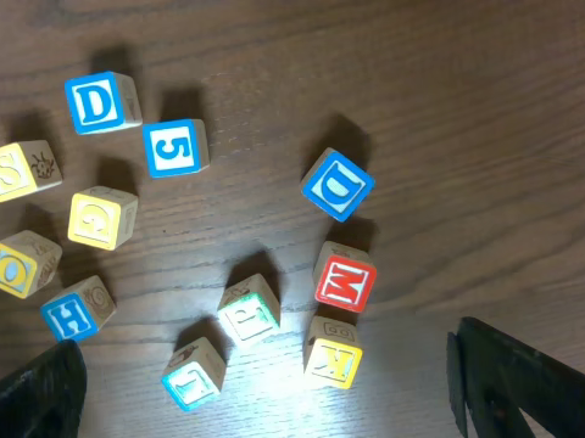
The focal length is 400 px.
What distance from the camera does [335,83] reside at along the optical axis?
9.46 inches

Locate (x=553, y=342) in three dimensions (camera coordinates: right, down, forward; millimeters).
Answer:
(174, 83, 281)

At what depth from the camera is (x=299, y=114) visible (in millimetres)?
244

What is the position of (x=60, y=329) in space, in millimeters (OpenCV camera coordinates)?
(-151, 72, 244)

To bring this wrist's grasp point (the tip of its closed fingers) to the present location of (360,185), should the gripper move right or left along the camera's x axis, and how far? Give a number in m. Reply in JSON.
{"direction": "right", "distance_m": 0.046}

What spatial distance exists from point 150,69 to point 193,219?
0.098 m

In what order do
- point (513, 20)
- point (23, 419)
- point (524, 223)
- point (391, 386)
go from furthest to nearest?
point (391, 386) > point (524, 223) > point (513, 20) > point (23, 419)

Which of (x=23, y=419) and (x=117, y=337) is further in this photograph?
(x=117, y=337)

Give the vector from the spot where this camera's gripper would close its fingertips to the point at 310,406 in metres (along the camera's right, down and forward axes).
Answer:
(0.021, 0.104, 0.198)

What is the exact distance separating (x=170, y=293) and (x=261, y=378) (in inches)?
3.60

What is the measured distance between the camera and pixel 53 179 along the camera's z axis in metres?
0.240

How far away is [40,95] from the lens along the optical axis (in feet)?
0.783

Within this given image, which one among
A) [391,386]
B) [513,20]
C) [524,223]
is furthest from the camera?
[391,386]

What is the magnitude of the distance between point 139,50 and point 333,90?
121 mm

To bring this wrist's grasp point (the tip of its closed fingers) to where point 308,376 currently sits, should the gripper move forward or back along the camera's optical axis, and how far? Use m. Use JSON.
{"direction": "forward", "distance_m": 0.158}

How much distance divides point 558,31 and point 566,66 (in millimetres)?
20

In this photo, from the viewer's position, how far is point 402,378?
287 millimetres

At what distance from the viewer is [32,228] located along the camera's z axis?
25.9 centimetres

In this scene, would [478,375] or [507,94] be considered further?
[507,94]

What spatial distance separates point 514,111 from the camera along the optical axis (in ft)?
0.805

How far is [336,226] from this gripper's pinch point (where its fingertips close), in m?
0.173

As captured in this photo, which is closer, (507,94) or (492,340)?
(492,340)

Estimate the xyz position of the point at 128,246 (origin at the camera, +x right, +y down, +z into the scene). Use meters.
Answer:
(-0.113, 0.019, 0.263)

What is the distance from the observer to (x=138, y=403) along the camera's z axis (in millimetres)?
292

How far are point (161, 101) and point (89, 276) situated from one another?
0.133 metres

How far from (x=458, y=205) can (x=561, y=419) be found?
0.677 ft

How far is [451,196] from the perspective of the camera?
25.7cm
